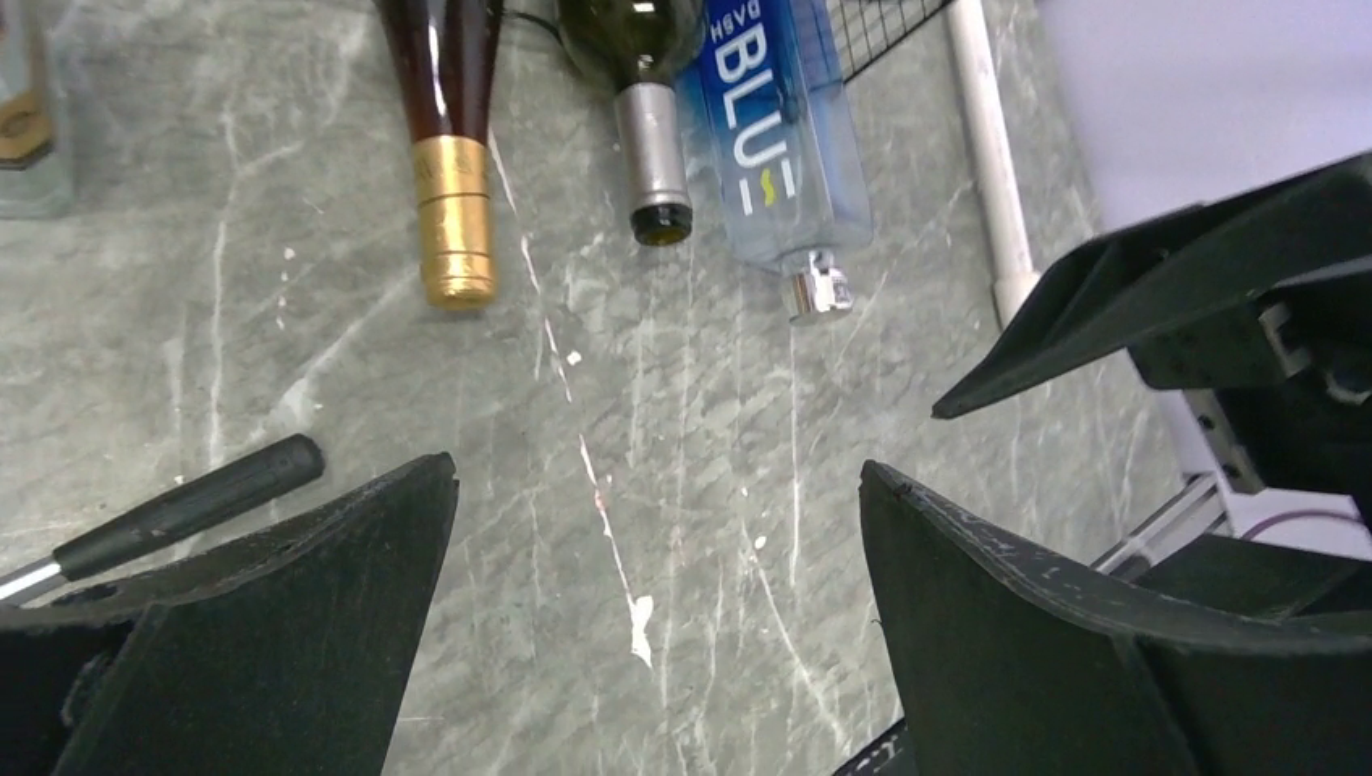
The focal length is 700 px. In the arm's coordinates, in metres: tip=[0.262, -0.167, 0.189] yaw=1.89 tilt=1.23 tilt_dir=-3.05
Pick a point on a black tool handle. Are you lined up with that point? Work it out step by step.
Black tool handle: pixel (274, 469)
Where the gripper would land, going straight down: (439, 529)
Offset right in the image ≈ -0.065 m
Offset up in the image ≈ 0.017 m
Image right, in the arm's axes = (cos(yaw), sin(yaw)) = (cos(1.89), sin(1.89)) = (-0.314, 0.949)
Image up, in the arm's axes = (-sin(yaw), cos(yaw)) = (-0.949, -0.314)
Move = offset right × image right + offset up × image up = -0.065 × (-0.314, 0.949) + 0.017 × (-0.949, -0.314) = (0.004, -0.067) m
Target = tip + move = (0.262, -0.167) + (0.004, -0.067) = (0.266, -0.234) m
Distance to move = √(0.004² + (-0.067)²) = 0.067 m
Lined up (within 0.02 m)? 0.067 ≥ 0.02, so no
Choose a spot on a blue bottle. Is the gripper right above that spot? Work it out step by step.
Blue bottle: pixel (764, 96)
Where the gripper would land, going straight down: (439, 529)
Offset right in the image ≈ 0.116 m
Offset up in the image ≈ 0.213 m
Image right, in the arm's axes = (cos(yaw), sin(yaw)) = (cos(1.89), sin(1.89)) = (-0.314, 0.949)
Image up, in the arm's axes = (-sin(yaw), cos(yaw)) = (-0.949, -0.314)
Move = offset right × image right + offset up × image up = 0.116 × (-0.314, 0.949) + 0.213 × (-0.949, -0.314) = (-0.239, 0.043) m
Target = tip + move = (0.262, -0.167) + (-0.239, 0.043) = (0.023, -0.124) m
Distance to move = √((-0.239)² + 0.043²) = 0.243 m
Lined up (within 0.02 m)? 0.243 ≥ 0.02, so no
